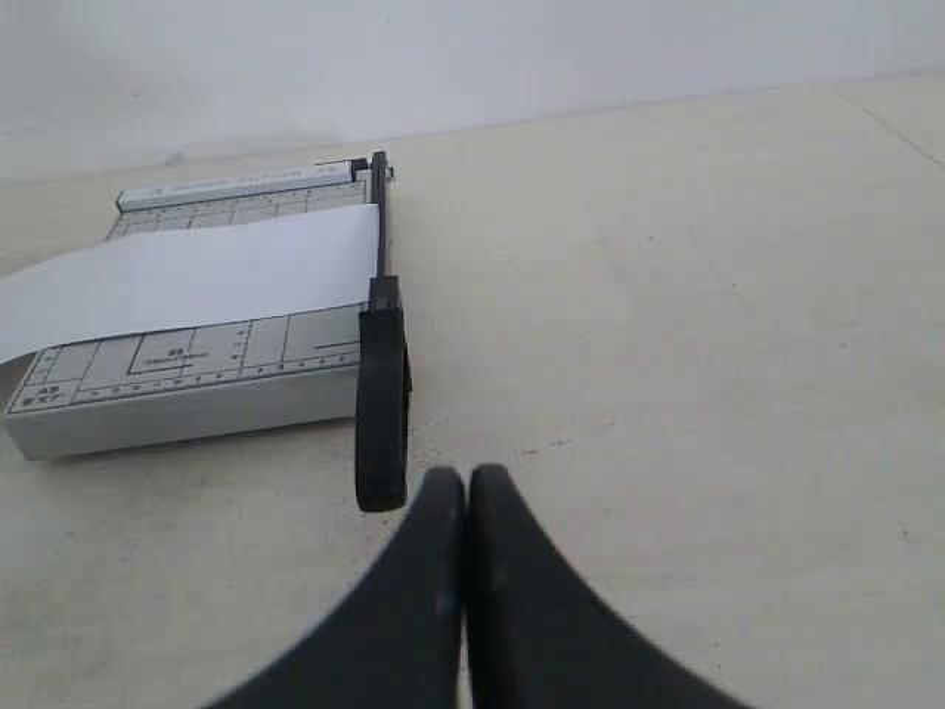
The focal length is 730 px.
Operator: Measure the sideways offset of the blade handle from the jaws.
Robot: Left 32 mm.
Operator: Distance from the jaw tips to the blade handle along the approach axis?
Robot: 155 mm.
